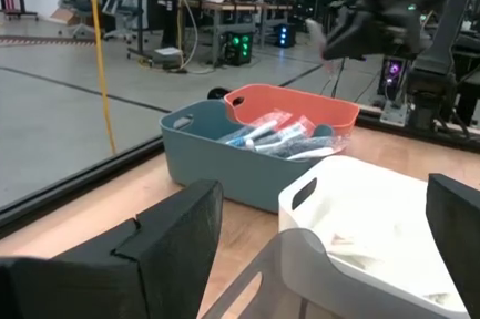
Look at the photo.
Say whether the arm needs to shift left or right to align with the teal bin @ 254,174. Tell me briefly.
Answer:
Left.
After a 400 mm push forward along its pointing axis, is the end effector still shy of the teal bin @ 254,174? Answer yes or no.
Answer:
no
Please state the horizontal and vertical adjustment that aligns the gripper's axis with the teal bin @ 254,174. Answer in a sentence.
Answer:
You'd move 50 mm left and 130 mm down.
